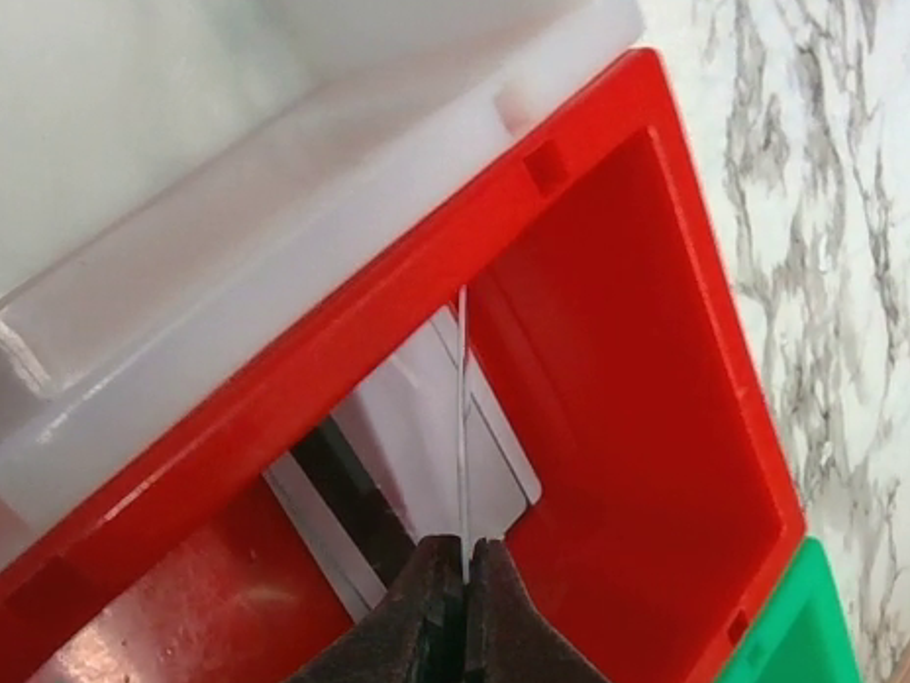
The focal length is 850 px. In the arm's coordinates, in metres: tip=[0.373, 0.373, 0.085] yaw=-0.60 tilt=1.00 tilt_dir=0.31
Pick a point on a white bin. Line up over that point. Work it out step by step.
White bin: at (144, 148)
Where the gripper would land: (296, 504)
Offset right in the image: about -0.029 m
Offset up in the image: about 0.074 m
Image right, in the arm's axes = (cos(yaw), sin(yaw)) = (cos(-0.60), sin(-0.60)) = (0.825, -0.565)
Image up, in the arm's axes = (-sin(yaw), cos(yaw)) = (0.565, 0.825)
Move = offset right * image right + offset up * image up = -0.029 * (0.825, -0.565) + 0.074 * (0.565, 0.825) = (0.018, 0.077) m
New position = tip + move = (0.373, 0.373) + (0.018, 0.077) = (0.391, 0.450) m
Length of the move = sqrt(0.018^2 + 0.077^2) = 0.079 m
Lined up before moving (within 0.02 m)? 0.079 >= 0.02, so no
